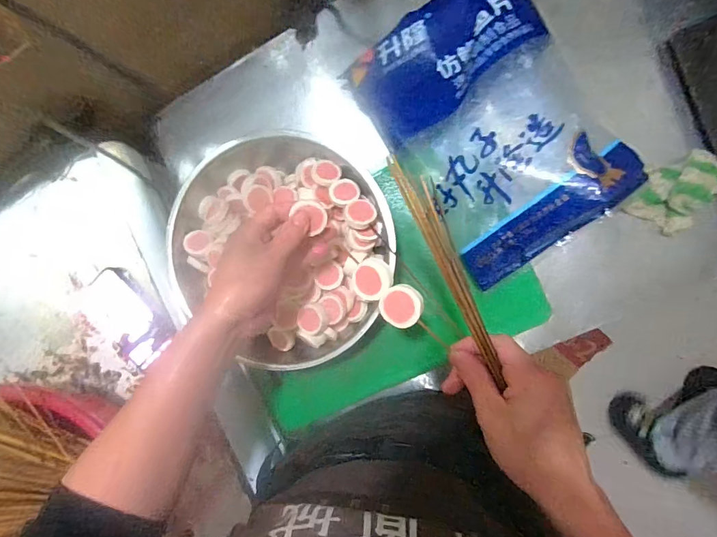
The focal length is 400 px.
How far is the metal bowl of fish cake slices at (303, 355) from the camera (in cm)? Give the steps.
Edges: (281, 132), (281, 371)
Real size ≈ 33.9 cm
Size in pixels = 371 − 132 = 239 px
Depth = focal length × real size / size in pixels = 400 × 33.9 / 239 = 56.7 cm
